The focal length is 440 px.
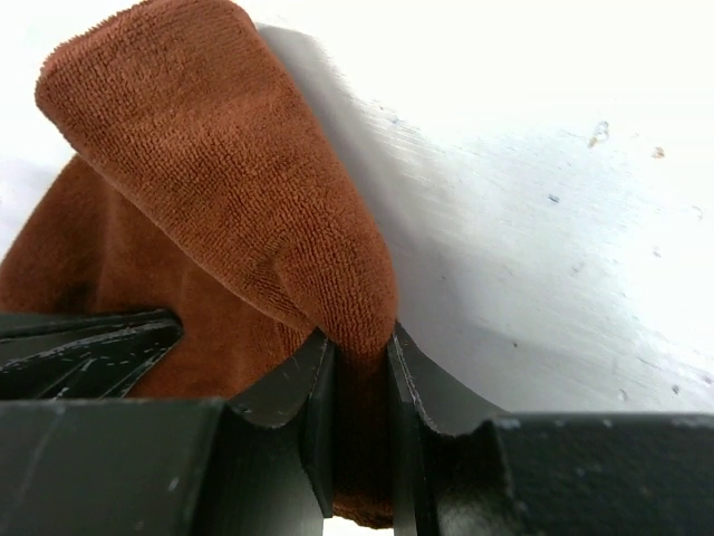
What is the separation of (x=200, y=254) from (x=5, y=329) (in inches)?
3.78

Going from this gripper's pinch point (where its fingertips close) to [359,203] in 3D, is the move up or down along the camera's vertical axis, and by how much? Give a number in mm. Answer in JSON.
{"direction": "up", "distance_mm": 39}

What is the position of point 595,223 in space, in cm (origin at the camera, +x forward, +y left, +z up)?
(12.5, -6.6, 1.5)

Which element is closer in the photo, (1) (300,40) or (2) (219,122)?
(2) (219,122)

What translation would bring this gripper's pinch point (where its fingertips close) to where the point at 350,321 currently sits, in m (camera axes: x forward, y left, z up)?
(-0.029, 0.003, 0.005)

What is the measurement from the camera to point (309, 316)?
126mm

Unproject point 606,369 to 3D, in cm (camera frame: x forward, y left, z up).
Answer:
(13.5, -7.4, -2.9)

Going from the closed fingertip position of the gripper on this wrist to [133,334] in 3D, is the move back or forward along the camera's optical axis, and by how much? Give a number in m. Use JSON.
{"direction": "forward", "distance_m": 0.031}

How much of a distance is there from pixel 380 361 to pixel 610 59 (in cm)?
9.7

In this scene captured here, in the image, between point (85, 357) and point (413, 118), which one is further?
point (85, 357)

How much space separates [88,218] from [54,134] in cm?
5.8

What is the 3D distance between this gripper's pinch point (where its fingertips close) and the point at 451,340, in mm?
32

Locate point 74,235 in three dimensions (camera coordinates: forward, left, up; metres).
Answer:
(0.196, 0.132, 0.018)

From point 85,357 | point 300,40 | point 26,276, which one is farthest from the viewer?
point 26,276

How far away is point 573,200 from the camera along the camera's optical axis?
125 mm

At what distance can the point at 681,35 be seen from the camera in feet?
0.34

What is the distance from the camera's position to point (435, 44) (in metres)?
0.13

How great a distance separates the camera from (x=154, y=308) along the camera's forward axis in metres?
0.19

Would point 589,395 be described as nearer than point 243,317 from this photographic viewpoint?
Yes

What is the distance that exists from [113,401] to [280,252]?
0.09 meters

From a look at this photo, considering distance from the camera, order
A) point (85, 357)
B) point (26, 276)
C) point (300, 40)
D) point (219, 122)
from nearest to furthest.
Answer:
point (219, 122)
point (300, 40)
point (85, 357)
point (26, 276)

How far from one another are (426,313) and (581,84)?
8.4cm

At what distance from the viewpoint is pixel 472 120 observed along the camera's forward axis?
0.13 metres

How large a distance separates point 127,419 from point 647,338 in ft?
0.45

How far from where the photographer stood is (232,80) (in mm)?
125

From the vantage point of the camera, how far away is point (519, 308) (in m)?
0.14

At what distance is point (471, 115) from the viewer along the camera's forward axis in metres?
0.13
